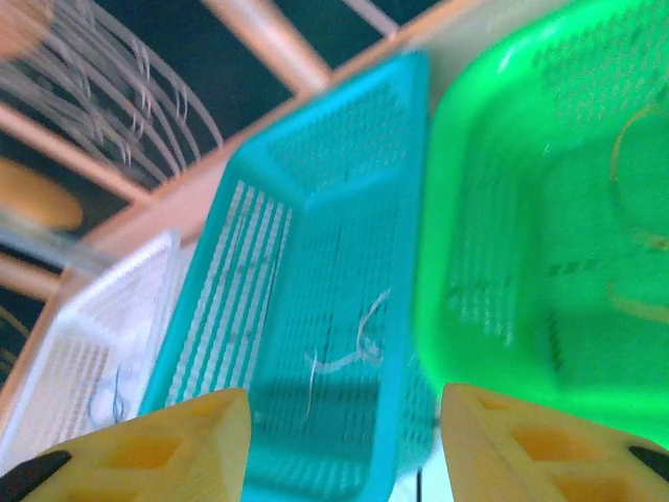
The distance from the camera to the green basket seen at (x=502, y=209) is 29.2 cm.
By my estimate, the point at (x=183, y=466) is 6.0 cm from the camera.
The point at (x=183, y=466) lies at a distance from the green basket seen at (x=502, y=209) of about 27.9 cm.
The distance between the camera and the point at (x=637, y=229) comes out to 26.3 cm.
